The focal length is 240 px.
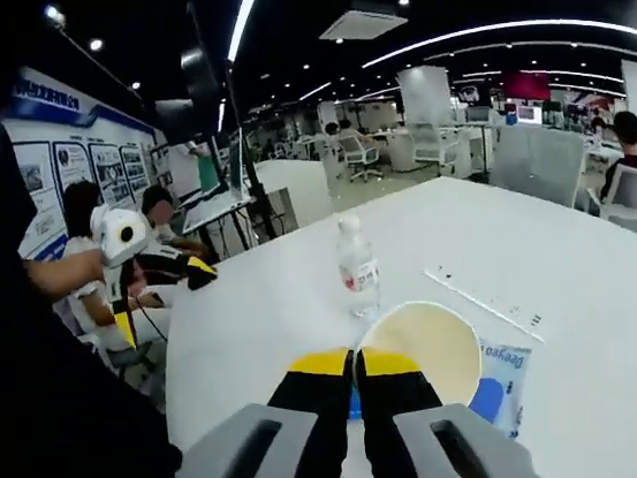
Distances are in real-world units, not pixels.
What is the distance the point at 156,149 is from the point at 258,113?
252.9cm

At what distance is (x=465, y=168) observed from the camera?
296.9 cm

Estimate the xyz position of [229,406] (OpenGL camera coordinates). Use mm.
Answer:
(-148, -256, -296)

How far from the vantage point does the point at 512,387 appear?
0.190 metres

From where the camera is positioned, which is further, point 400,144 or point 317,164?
point 400,144

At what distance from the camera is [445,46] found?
332.1 cm

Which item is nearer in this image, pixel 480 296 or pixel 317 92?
pixel 480 296

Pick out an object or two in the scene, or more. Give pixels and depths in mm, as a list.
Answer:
- bottle (358,267): 360 mm
- wipes pack (499,391): 195 mm
- thin white strip (483,305): 341 mm

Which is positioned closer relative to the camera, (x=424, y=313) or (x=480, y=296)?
(x=424, y=313)

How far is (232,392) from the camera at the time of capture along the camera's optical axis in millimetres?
321

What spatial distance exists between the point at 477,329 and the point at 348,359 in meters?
0.326

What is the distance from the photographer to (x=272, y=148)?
213.88 inches

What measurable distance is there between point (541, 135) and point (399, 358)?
1.115 m

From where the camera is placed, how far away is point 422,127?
2850 millimetres

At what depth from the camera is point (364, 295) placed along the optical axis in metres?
0.378

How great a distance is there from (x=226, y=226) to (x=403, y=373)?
6.768 ft

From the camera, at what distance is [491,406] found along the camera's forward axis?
0.184 meters

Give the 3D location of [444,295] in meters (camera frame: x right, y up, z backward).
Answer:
(0.228, -0.105, -0.397)
